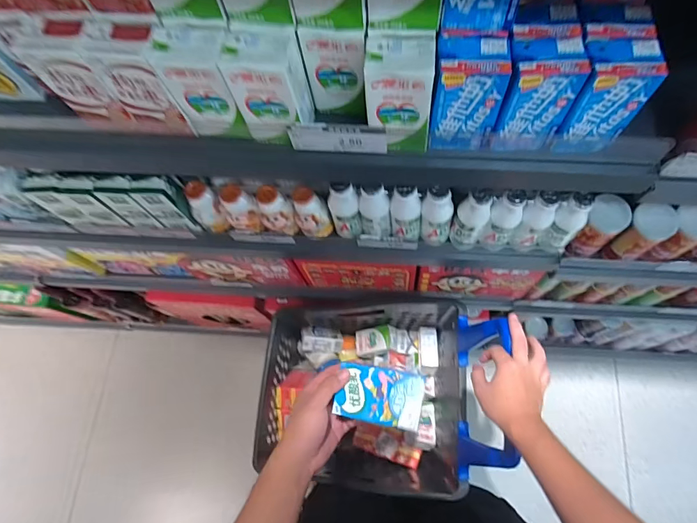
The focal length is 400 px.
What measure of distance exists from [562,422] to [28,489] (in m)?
1.795

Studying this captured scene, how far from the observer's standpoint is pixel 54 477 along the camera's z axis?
4.746ft

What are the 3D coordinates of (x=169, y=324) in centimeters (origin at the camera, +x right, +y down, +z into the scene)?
(-58.8, 21.4, 140.3)

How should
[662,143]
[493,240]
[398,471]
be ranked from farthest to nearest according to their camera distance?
[398,471] → [493,240] → [662,143]

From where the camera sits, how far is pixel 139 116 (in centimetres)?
48.2

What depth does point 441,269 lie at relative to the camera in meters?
0.806

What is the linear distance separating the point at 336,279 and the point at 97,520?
121.3cm

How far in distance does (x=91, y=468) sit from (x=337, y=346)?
39.04 inches

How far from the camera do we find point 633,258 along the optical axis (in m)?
0.653

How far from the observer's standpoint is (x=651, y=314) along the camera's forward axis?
90.1 cm

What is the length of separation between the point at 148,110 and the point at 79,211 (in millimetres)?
348

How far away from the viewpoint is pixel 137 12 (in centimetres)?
41.7

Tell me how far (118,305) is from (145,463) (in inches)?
25.68

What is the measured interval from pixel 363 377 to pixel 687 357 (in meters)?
1.267

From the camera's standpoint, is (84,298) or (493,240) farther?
(84,298)

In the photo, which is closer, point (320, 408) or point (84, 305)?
point (320, 408)

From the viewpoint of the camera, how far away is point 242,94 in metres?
0.416

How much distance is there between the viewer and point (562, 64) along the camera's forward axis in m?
0.341

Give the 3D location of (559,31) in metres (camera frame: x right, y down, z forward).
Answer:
(0.192, -0.208, 0.359)

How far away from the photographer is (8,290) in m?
1.254

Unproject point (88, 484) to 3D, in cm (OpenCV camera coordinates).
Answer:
(-84.0, 73.4, 137.7)

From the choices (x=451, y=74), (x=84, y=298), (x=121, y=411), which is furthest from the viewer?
(x=121, y=411)

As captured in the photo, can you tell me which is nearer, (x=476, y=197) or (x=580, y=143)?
(x=580, y=143)
